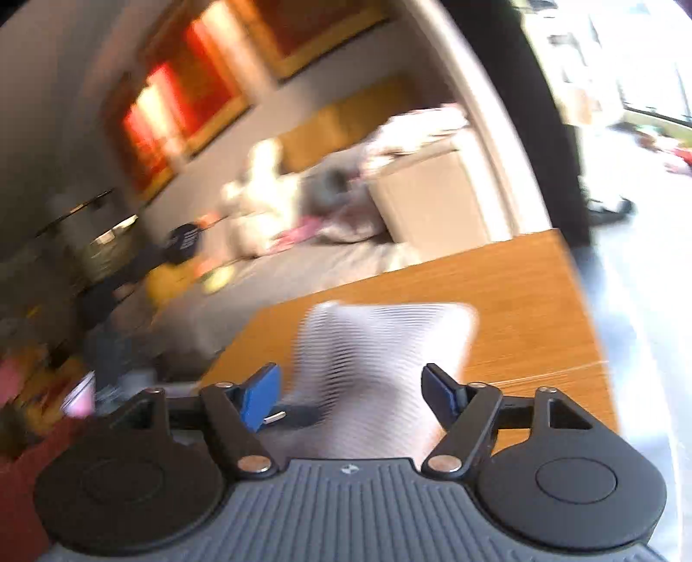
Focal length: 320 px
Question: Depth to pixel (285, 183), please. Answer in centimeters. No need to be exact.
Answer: Around 140 cm.

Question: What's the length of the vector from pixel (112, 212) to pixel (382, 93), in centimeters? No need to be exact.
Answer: Looks like 271 cm.

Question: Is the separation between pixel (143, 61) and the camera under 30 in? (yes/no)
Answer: No

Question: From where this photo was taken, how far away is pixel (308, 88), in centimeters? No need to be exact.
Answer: 142 cm from the camera.

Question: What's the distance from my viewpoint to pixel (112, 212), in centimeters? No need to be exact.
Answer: The camera is 242 cm from pixel (112, 212).

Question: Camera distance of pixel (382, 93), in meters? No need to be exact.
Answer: 1.26 m, roughly.

